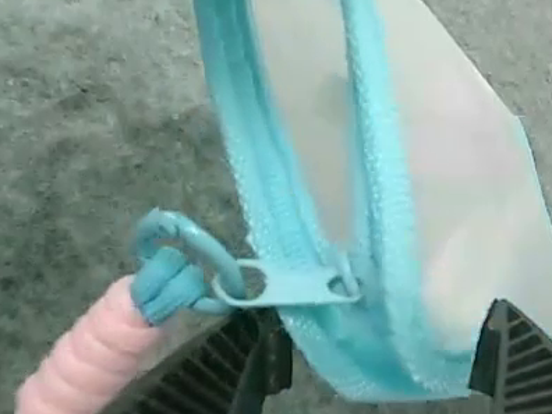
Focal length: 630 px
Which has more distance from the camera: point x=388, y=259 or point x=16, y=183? point x=16, y=183
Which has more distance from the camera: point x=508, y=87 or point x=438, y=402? point x=508, y=87
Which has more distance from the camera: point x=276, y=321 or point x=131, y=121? point x=131, y=121
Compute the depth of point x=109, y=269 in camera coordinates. 0.200m
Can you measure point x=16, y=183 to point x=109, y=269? 0.038m
